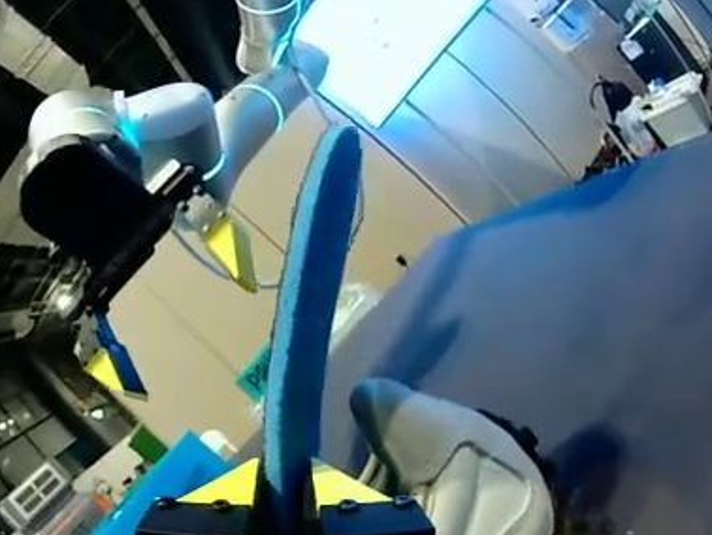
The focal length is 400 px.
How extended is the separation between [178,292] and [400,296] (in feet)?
4.99

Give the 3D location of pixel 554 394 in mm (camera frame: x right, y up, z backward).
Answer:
(130, -76, -224)

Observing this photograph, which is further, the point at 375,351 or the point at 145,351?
the point at 145,351

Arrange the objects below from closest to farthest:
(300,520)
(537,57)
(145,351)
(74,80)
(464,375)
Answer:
(300,520) < (464,375) < (145,351) < (537,57) < (74,80)

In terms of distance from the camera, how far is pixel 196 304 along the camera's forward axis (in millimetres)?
1970

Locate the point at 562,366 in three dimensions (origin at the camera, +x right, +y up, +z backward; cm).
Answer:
(14.2, -6.1, -23.8)

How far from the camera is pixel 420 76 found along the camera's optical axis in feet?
5.63

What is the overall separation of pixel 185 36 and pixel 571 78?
3914mm

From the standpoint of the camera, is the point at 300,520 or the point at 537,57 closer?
the point at 300,520

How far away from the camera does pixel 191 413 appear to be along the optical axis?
2.00 meters

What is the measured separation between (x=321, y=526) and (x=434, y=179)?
7.313ft

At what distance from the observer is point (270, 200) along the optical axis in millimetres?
2007

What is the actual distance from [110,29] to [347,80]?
3290 mm

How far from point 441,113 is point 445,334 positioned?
2.01m

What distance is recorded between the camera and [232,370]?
200.8 cm

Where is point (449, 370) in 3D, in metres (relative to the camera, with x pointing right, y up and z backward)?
(0.096, -0.100, -0.383)

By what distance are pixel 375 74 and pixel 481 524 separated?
1.95 meters

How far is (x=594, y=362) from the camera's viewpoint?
212mm

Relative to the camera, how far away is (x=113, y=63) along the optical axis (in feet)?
11.84

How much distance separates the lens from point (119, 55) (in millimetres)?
3592

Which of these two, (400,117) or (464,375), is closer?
(464,375)

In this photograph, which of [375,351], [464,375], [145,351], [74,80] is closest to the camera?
[464,375]

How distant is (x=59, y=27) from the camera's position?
2626 millimetres
